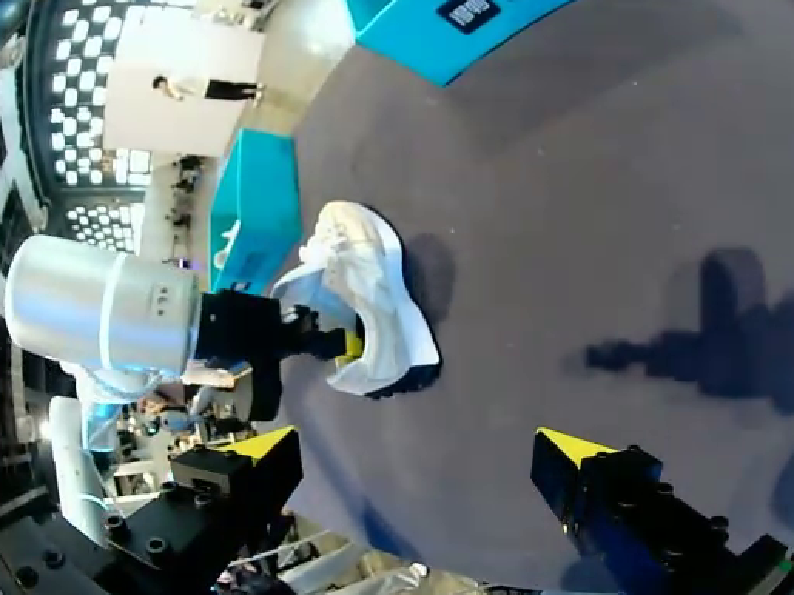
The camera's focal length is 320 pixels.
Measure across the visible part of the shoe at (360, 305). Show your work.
Actual size ≈ 24.2 cm
Edges: (315, 230), (410, 387)
Size in the image = √((410 − 315)² + (387 − 230)²) = 184 px
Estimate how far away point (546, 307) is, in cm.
28.2
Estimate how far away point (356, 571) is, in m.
2.09
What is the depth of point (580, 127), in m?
0.24
